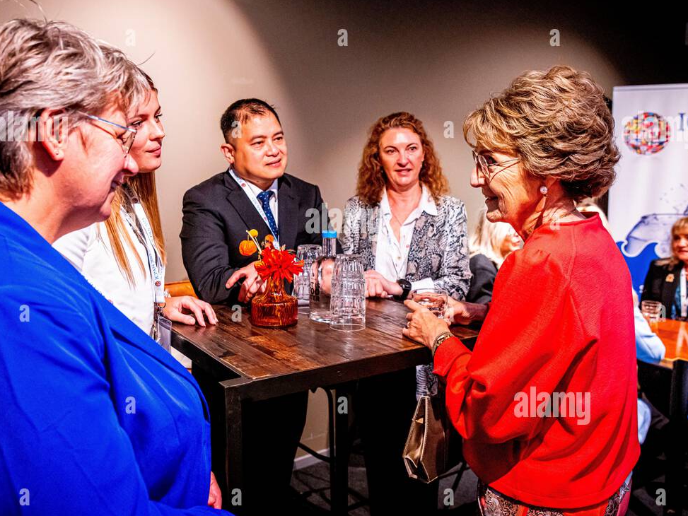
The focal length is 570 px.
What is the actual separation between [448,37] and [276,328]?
3078mm

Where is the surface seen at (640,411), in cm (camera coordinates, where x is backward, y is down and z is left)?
(-283, 76, -147)

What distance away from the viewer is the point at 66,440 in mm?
716

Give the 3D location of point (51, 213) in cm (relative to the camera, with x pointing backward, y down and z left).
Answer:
(-88, -7, 45)

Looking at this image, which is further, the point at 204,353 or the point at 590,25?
the point at 590,25

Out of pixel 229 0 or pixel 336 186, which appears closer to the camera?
pixel 229 0

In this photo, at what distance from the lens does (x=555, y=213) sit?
1392mm

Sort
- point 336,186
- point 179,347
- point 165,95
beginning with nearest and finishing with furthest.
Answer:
1. point 179,347
2. point 165,95
3. point 336,186

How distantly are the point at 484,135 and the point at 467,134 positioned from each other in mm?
90

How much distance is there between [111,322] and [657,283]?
4.08m

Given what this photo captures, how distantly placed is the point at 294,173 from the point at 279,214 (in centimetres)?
100

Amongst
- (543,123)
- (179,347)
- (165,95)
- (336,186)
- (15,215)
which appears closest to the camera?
(15,215)

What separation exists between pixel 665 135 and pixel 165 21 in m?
4.28

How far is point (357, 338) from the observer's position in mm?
1702

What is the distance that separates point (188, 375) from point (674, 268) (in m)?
3.93

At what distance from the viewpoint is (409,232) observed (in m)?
2.75

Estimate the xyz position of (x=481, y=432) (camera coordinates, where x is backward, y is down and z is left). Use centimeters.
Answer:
(-135, 41, -33)

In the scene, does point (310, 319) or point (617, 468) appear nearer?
point (617, 468)

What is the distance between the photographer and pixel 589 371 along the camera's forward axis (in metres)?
1.28

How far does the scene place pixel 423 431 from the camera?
1612 mm

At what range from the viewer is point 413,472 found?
63.7 inches

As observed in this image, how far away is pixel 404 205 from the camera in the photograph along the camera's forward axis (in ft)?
9.21

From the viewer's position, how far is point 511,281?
4.27 feet
